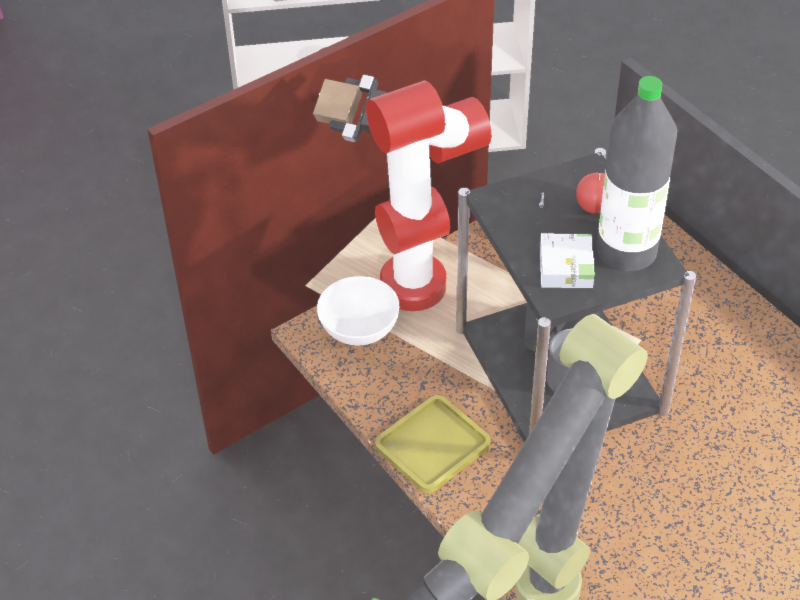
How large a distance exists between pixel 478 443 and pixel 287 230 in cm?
74.6

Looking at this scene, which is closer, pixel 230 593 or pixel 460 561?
pixel 460 561

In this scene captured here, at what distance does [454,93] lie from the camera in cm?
291.7

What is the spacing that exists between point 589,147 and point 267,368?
3.852ft

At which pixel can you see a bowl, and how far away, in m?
(358, 310), 2.496 m

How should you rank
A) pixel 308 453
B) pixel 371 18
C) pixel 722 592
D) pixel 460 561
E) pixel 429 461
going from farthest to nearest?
1. pixel 371 18
2. pixel 308 453
3. pixel 429 461
4. pixel 722 592
5. pixel 460 561

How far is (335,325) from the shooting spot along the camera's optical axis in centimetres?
247.1

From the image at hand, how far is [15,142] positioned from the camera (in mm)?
3866

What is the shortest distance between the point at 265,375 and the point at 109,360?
45.2 centimetres

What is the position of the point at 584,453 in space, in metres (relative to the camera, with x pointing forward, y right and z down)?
(1.886, 0.236, 0.196)

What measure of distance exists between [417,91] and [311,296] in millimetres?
891

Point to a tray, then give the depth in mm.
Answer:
[432,443], 2314 mm

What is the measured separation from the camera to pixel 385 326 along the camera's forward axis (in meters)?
2.46

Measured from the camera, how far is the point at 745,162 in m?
2.46

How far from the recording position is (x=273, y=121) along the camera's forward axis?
2656 millimetres

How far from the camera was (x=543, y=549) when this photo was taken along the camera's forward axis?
2.03 m

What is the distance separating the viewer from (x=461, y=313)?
2426 mm

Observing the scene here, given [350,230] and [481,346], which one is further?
[350,230]

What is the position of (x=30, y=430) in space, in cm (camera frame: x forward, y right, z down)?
(324.3, -81.1, 28.7)
